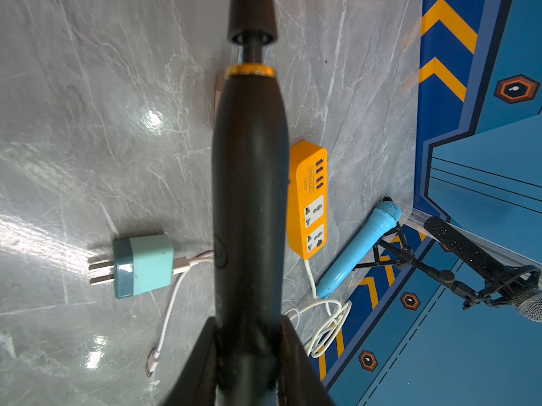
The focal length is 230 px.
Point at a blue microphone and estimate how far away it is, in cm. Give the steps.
Location: (386, 215)
Endpoints: (316, 290), (396, 204)
Span in the image = √((396 − 316)² + (290 − 204)²) = 117 px
Physical span ≈ 22.8 cm
Distance from the camera = focal length × physical span ÷ span in the image = 230 × 22.8 ÷ 117 = 44.8 cm
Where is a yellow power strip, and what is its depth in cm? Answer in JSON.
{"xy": [309, 157], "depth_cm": 24.4}
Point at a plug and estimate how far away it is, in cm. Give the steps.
Location: (144, 265)
Endpoints: (133, 238), (143, 292)
Span in the image = √((143 − 133)² + (292 − 238)²) = 55 px
Physical span ≈ 4.4 cm
Distance from the camera = focal length × physical span ÷ span in the image = 230 × 4.4 ÷ 55 = 18.4 cm
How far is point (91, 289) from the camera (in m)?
0.195
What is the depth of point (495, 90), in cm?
35.2
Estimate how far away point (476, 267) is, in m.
0.450
